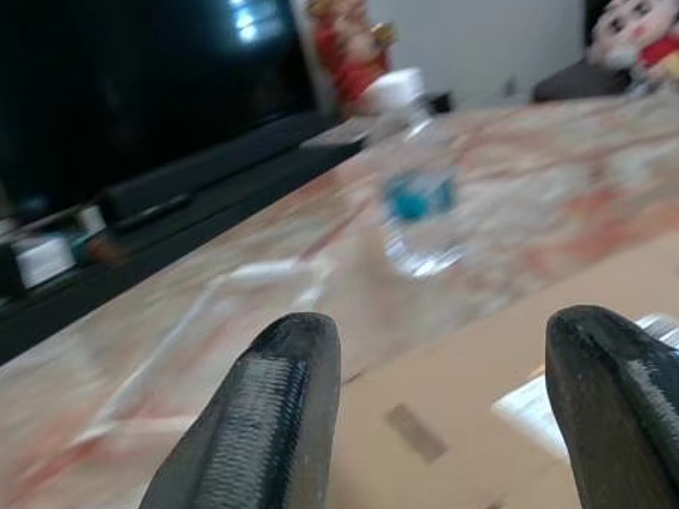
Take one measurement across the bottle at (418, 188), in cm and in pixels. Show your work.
Real size: about 13.9 cm
Opposite edges: (401, 72), (432, 275)
Size in pixels = sqrt((432 - 401)^2 + (275 - 72)^2) = 205 px
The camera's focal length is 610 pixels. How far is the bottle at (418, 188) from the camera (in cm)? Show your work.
Depth = focal length * real size / size in pixels = 610 * 13.9 / 205 = 41.4 cm
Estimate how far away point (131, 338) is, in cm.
45.0
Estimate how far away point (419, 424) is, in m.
0.262
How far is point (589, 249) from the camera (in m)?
0.426
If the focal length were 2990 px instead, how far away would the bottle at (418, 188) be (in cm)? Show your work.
Depth = focal length * real size / size in pixels = 2990 * 13.9 / 205 = 202.7 cm
